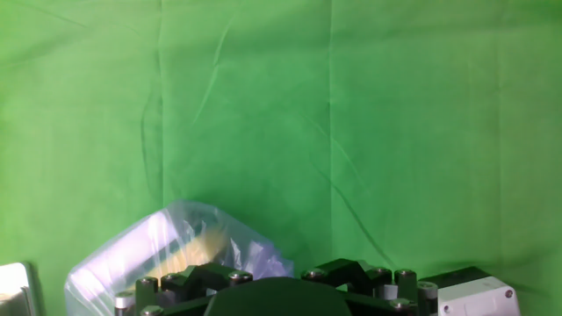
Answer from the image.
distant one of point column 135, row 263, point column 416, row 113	Point column 416, row 113.
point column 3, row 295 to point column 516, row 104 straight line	576 millimeters.
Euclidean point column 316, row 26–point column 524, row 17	226 millimeters.
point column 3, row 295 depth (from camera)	409 millimeters.
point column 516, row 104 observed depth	430 millimeters.
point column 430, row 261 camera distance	427 millimeters.
